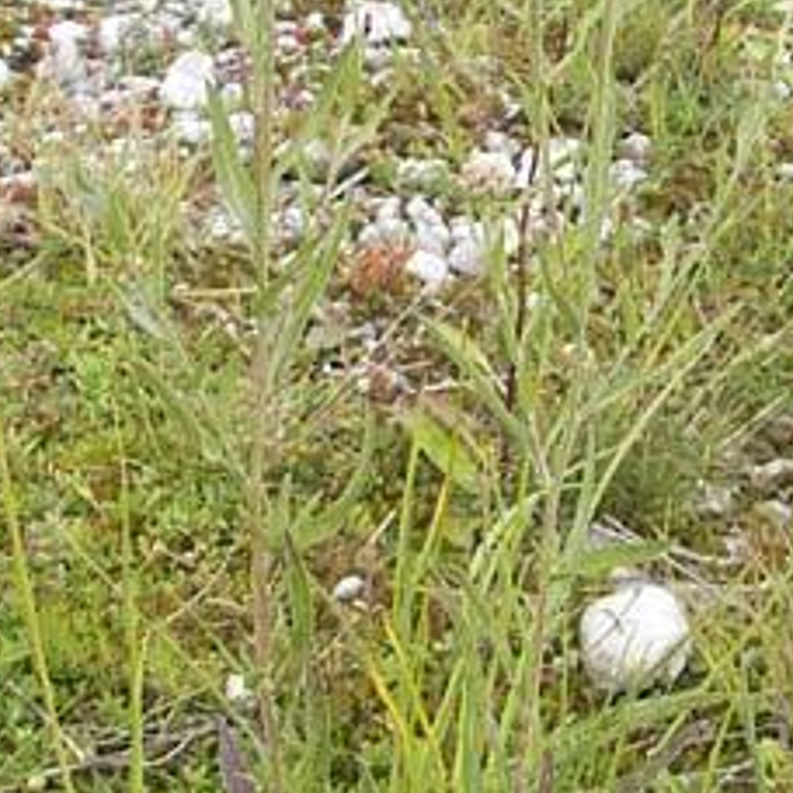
[request] The small white pebble located at 634,638 — how wide is it in reality?
[reply] 36 millimeters.
[request] What's the z-distance of the small white pebble located at 634,638 from the camera?
[reply] 865 millimeters.
